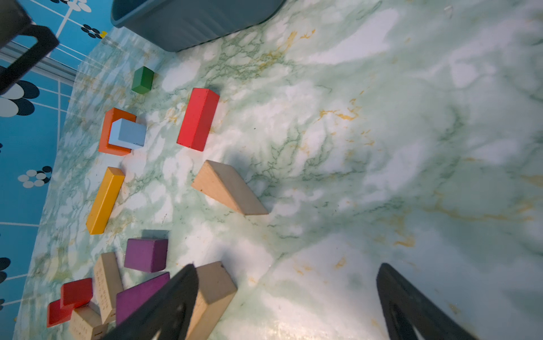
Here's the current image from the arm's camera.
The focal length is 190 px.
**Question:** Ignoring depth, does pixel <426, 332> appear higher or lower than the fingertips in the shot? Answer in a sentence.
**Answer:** Pixel <426, 332> is lower in the shot.

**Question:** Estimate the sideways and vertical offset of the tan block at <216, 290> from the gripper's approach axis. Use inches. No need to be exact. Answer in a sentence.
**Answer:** The in-plane displacement from the gripper axis to the tan block at <216, 290> amounts to 2 in to the left and 2 in down.

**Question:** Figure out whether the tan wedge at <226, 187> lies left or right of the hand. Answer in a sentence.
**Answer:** The side of the gripper that the tan wedge at <226, 187> is on is the left.

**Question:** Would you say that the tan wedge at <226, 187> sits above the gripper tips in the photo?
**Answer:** Yes.

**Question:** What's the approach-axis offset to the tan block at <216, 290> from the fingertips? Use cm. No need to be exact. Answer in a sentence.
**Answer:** The axial distance from the jaws to the tan block at <216, 290> is 2 cm.

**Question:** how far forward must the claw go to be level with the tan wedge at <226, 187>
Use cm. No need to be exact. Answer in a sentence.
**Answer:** Along the gripper's pointing direction, the tan wedge at <226, 187> lies ahead of the fingertips by 5 cm.

